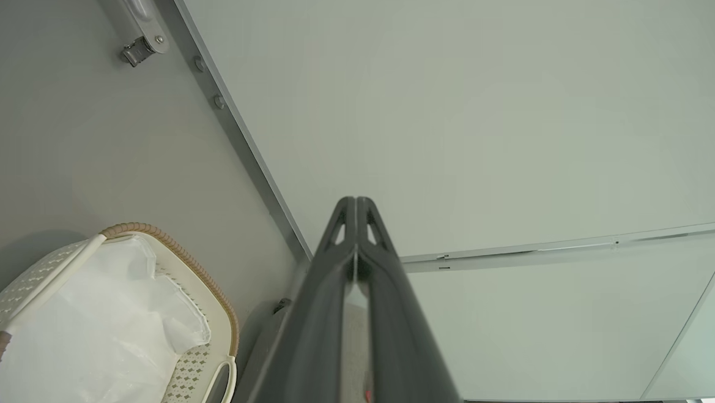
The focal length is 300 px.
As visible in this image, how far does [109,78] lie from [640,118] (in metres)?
1.027

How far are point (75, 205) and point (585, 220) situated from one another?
1.055m

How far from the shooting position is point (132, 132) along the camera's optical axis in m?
0.547

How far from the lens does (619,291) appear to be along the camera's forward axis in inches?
32.70

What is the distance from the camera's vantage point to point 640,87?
0.558 m

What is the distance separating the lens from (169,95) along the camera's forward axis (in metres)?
0.653

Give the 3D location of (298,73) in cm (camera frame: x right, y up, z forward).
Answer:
(-13.3, 28.7, 66.9)

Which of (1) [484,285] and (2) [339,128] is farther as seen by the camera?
(1) [484,285]

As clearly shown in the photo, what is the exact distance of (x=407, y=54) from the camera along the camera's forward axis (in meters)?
0.624

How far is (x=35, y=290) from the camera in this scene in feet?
1.008

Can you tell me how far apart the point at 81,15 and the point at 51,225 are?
38.3 centimetres

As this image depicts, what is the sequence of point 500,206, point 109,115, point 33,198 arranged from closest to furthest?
point 33,198
point 109,115
point 500,206

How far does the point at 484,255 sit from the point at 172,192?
32.36 inches

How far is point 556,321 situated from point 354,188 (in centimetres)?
78.2

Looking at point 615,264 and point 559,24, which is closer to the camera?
point 559,24

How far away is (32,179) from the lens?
0.380 m

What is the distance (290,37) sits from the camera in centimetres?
63.1

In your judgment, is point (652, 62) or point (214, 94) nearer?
point (652, 62)

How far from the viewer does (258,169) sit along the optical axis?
83.9cm

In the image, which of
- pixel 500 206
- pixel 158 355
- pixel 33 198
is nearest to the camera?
pixel 33 198

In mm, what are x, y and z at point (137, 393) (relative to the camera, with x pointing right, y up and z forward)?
(-328, -287, 405)

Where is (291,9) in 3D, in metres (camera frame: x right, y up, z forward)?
(-0.134, 0.392, 0.604)

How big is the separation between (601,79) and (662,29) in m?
0.113
